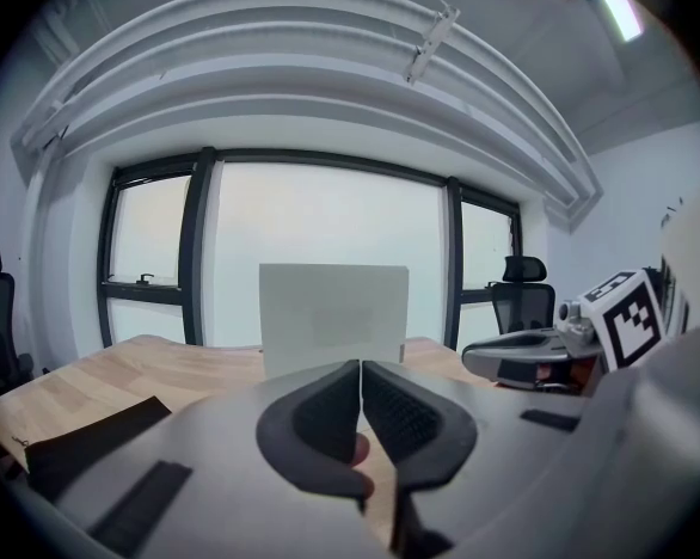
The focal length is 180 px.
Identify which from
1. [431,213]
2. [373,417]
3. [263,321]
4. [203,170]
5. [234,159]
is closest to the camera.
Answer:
[373,417]

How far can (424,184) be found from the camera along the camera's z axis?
116.7 centimetres

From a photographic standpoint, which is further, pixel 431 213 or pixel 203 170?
pixel 431 213

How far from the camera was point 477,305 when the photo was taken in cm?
125.7

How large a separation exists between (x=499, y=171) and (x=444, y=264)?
81.1cm

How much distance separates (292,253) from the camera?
1026 mm

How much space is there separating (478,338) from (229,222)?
78.69 inches

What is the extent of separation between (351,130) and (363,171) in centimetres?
32.5

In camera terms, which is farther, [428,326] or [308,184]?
[428,326]

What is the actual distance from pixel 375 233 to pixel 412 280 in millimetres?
400

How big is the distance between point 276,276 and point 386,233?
3.269 ft

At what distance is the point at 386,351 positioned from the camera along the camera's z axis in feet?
0.98

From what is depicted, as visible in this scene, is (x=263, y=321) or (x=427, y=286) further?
(x=427, y=286)

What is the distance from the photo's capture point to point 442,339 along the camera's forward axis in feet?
4.03

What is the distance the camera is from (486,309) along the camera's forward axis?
1283 mm

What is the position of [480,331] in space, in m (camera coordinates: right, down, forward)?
(1.085, 0.447, 1.279)

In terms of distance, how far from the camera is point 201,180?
810 mm

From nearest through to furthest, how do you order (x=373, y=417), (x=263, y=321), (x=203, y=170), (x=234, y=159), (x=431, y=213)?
(x=373, y=417) → (x=263, y=321) → (x=203, y=170) → (x=234, y=159) → (x=431, y=213)

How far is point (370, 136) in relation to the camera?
81.0cm

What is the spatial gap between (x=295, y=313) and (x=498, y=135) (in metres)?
1.61

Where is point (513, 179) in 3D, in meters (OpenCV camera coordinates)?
(1.234, -0.751, 0.959)

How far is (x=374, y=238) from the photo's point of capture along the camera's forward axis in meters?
1.11

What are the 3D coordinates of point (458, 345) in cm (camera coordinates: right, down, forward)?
(82.9, 52.3, 122.8)
